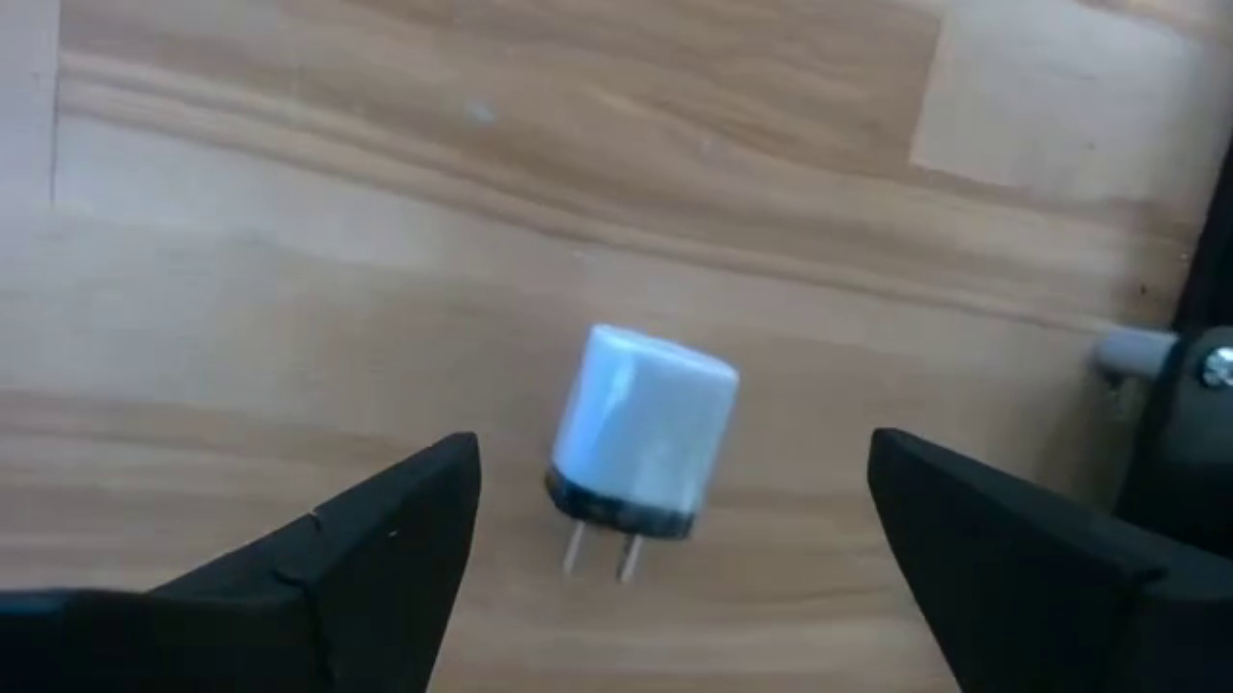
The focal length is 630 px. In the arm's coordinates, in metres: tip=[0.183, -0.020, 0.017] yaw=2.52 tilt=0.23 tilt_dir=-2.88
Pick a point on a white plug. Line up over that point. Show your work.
White plug: at (640, 447)
Where the gripper would land: (674, 433)
Error right in the image ≈ -0.007 m
Error up in the image ≈ -0.002 m
Image right, in the arm's axes = (cos(yaw), sin(yaw)) = (cos(2.52), sin(2.52)) = (-0.813, 0.582)
Image up, in the arm's axes = (-sin(yaw), cos(yaw)) = (-0.582, -0.813)
Move = error right * image right + error up * image up = -0.007 * (-0.813, 0.582) + (-0.002) * (-0.582, -0.813) = (0.007, -0.002) m
Goal = tip + move = (0.183, -0.020) + (0.007, -0.002) = (0.190, -0.022) m
Length of the move = sqrt(0.007^2 + (-0.002)^2) = 0.007 m
Lined up to begin with (within 0.02 m)? 0.007 < 0.02, so yes
